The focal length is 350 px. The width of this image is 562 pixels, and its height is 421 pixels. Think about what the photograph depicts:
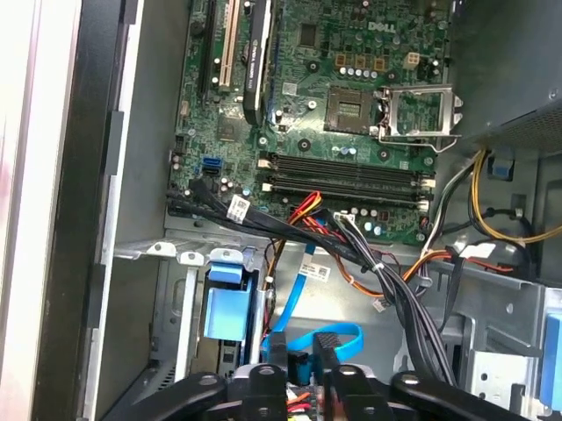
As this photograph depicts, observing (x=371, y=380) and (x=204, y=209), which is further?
(x=204, y=209)

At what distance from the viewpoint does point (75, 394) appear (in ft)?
0.542

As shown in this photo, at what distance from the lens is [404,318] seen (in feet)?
0.809

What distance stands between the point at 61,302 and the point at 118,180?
0.209ft

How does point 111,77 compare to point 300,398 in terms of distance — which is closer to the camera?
point 111,77

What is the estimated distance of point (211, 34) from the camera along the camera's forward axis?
0.318 meters

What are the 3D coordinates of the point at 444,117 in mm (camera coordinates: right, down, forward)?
(145, -85, 303)

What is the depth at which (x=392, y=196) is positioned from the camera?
1.045ft

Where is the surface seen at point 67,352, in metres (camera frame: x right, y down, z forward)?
(-0.100, 0.065, 0.164)

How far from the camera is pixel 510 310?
20.7cm

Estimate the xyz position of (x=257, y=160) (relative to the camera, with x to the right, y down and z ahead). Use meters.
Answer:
(-0.020, -0.049, 0.324)

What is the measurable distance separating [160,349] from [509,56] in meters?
0.378

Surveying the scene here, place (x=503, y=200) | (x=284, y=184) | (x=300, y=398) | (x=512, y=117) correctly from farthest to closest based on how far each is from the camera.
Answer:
1. (x=503, y=200)
2. (x=284, y=184)
3. (x=512, y=117)
4. (x=300, y=398)

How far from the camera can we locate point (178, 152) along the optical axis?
1.032 feet

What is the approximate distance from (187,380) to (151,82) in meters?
0.209

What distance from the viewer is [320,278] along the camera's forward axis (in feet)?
0.924

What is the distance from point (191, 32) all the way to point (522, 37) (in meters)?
0.266

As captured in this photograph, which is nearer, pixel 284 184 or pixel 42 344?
pixel 42 344

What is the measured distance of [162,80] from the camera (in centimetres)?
26.7

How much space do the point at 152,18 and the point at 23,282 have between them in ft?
0.911

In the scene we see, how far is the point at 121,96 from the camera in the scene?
0.171m

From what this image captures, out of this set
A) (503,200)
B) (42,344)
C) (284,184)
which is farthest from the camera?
(503,200)

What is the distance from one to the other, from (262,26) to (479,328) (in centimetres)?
26.2
